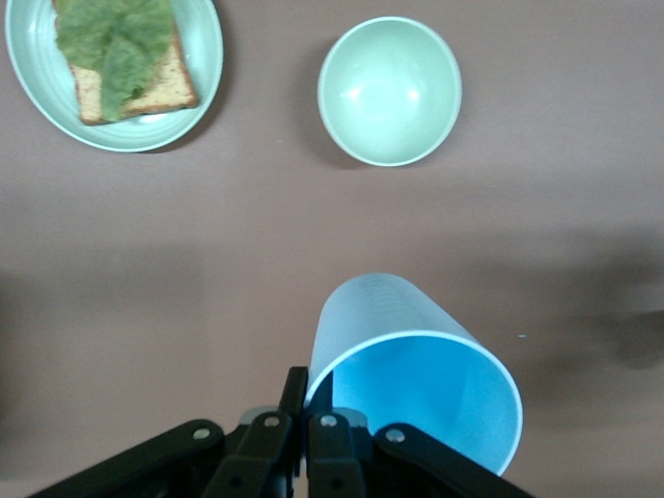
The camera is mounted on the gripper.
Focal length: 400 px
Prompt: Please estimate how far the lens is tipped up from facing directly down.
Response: 12 degrees

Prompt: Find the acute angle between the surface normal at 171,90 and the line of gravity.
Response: 3 degrees

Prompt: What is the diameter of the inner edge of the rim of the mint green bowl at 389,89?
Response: 12.8 centimeters

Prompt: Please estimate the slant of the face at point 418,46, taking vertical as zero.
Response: 26 degrees

